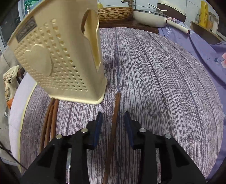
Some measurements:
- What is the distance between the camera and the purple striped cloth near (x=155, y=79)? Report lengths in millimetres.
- 164 mm
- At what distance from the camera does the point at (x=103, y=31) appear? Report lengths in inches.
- 14.5 in
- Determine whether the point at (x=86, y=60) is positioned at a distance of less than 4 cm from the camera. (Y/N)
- N
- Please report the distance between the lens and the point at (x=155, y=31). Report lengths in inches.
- 16.9 in
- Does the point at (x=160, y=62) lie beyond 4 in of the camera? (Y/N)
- Y
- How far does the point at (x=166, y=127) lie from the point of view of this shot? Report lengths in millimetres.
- 109 mm
